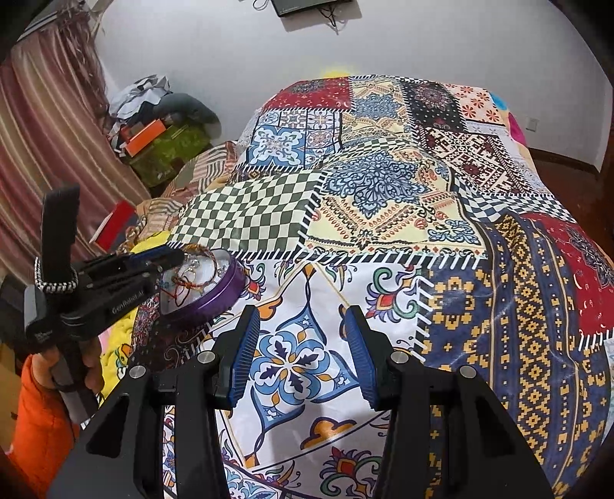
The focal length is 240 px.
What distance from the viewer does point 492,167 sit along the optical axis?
33.2 cm

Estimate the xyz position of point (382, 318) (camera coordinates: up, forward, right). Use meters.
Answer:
(-0.051, 0.175, 0.066)

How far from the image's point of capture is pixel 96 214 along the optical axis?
1.231 m

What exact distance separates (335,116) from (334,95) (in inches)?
3.32

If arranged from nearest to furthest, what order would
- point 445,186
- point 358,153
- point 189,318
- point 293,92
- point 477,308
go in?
point 477,308
point 189,318
point 445,186
point 358,153
point 293,92

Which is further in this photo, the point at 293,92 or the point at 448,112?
the point at 293,92

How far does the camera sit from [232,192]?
33.5cm

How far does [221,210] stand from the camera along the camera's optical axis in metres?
0.318

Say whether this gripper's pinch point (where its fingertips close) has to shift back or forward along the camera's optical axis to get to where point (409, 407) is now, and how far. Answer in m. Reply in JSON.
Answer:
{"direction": "back", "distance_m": 0.077}

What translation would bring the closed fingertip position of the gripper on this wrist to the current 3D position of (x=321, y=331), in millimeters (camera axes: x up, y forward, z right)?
(-29, 63, 18)

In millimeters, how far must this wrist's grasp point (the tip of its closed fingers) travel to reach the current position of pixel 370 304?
78

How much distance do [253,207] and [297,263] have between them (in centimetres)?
11.1

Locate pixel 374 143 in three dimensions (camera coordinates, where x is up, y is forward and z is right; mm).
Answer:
(213, 407, 144)

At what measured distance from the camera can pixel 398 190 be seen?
0.815 feet

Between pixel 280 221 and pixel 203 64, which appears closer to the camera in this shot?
pixel 280 221

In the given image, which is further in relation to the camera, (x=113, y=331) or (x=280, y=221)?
(x=113, y=331)

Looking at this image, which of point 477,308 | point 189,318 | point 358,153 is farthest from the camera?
point 358,153

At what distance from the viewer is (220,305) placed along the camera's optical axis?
0.748 ft

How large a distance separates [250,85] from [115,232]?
1143 millimetres

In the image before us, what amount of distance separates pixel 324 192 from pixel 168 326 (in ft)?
0.772

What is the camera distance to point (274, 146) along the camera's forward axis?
0.484 meters

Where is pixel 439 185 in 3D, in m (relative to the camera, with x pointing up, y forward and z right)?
(0.096, 0.281, 0.196)

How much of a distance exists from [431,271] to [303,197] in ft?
0.489

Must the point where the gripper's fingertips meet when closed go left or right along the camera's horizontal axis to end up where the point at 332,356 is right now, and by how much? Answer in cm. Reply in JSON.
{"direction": "right", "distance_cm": 2.6}

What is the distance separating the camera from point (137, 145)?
3.570 ft

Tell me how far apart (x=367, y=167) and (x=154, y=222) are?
2.532ft

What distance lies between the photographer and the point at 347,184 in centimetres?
24.4
